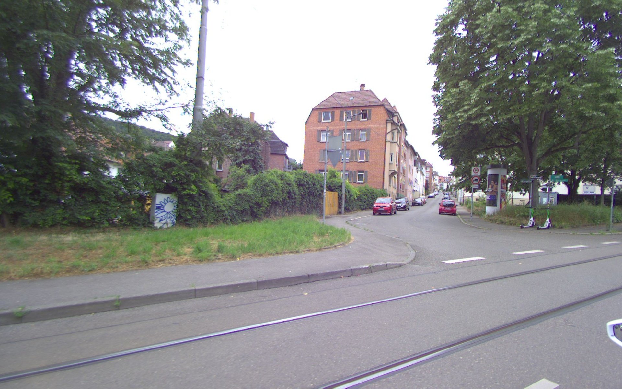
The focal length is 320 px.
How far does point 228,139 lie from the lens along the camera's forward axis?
38.8 feet

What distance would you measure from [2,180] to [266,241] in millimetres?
7019

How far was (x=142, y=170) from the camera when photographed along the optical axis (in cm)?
1076

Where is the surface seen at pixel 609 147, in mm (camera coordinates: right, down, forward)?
(23729, -3758, 25570)

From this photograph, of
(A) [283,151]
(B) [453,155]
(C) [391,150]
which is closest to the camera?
(B) [453,155]

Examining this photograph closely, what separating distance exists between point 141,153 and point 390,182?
43.2 meters

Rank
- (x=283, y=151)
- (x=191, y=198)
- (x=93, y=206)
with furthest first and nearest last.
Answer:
(x=283, y=151), (x=191, y=198), (x=93, y=206)

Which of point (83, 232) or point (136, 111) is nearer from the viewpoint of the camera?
point (83, 232)

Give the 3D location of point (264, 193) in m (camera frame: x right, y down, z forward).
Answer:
(-2.29, -0.17, 14.97)

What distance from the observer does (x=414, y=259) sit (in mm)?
7990

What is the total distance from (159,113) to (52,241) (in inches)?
309

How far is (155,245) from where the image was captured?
768cm

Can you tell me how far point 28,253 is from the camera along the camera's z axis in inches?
241

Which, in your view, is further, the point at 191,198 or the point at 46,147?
the point at 191,198

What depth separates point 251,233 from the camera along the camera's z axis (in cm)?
958

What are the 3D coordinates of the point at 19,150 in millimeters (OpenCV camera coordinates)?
(-8210, -1243, 8905)

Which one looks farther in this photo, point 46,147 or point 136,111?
point 136,111

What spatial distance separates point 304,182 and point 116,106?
10268 millimetres

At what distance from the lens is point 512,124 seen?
21184mm

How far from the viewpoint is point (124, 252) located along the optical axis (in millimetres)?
6830

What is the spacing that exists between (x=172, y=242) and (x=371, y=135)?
139 feet

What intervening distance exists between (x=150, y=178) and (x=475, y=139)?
1967cm

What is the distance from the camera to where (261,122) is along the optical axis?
12.5 metres
